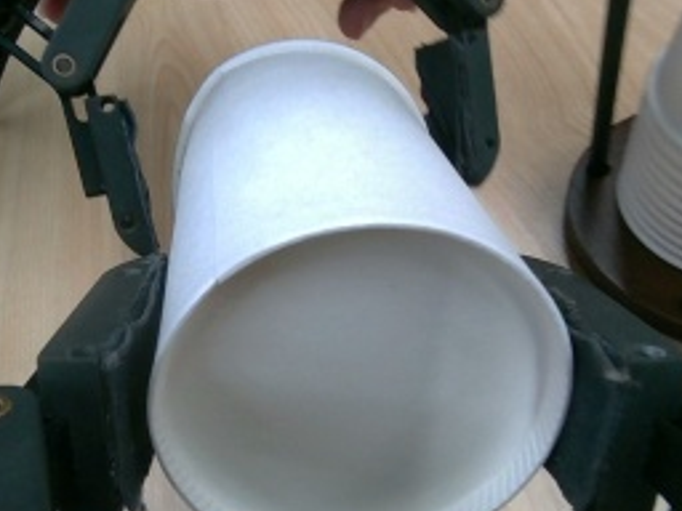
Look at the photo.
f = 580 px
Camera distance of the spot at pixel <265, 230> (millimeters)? 66 mm
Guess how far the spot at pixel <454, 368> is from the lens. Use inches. 2.9 in
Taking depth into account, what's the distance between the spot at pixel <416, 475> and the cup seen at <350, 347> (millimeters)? 22 mm
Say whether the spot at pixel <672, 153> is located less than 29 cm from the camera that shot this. Yes
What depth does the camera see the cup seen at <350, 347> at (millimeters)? 71 mm
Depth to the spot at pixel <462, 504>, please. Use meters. 0.080 m
